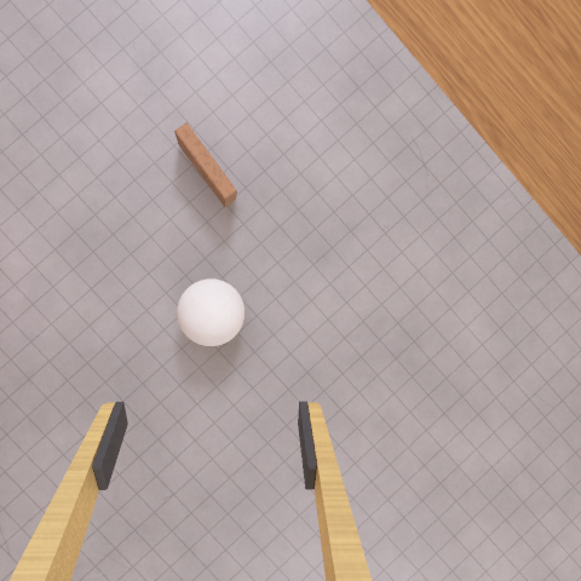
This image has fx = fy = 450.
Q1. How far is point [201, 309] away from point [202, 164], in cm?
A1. 9 centimetres

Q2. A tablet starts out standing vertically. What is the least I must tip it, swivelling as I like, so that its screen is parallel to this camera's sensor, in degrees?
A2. 81°

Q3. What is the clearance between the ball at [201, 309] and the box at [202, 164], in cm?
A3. 5 centimetres

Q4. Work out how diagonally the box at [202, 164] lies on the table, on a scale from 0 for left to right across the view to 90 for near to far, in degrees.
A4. 53°

